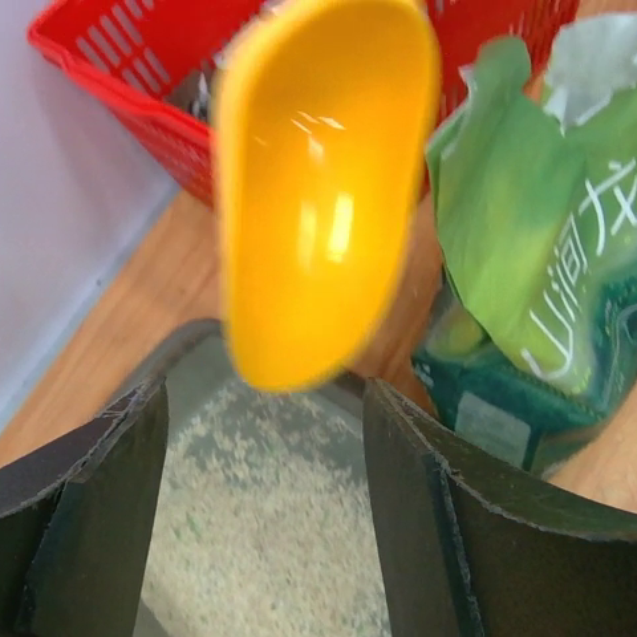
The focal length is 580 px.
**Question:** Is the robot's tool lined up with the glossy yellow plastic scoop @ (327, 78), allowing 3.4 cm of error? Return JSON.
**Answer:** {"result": false}

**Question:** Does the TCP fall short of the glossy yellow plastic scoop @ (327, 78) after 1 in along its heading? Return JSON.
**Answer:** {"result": true}

